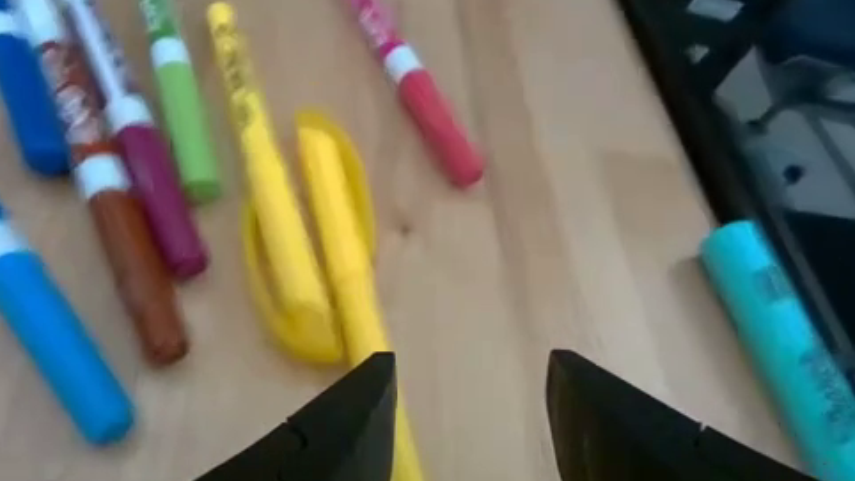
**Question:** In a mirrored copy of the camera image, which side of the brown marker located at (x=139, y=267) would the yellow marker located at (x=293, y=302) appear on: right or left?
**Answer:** left

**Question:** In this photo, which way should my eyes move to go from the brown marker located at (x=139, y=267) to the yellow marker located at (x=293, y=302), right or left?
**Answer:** right

